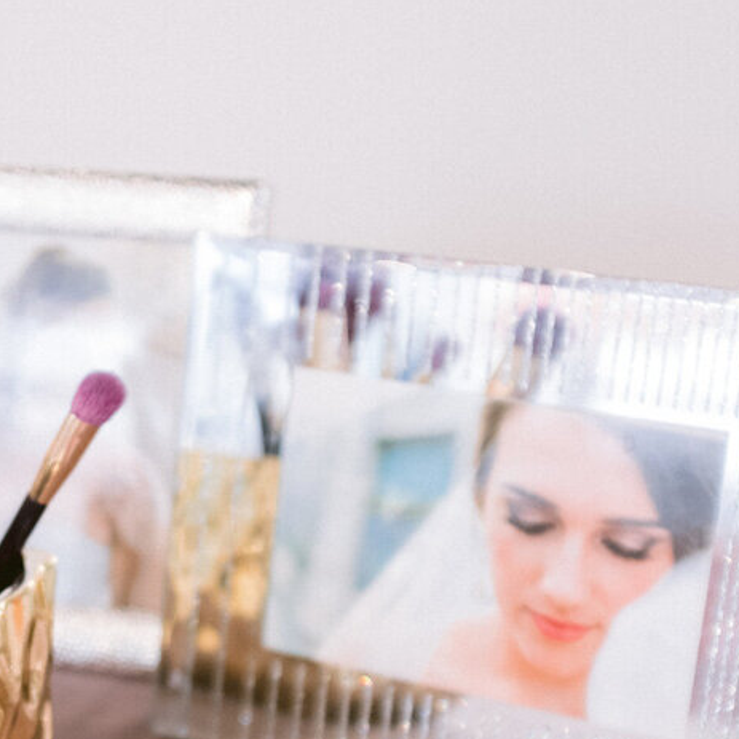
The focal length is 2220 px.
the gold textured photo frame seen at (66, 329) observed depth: 29.2 in
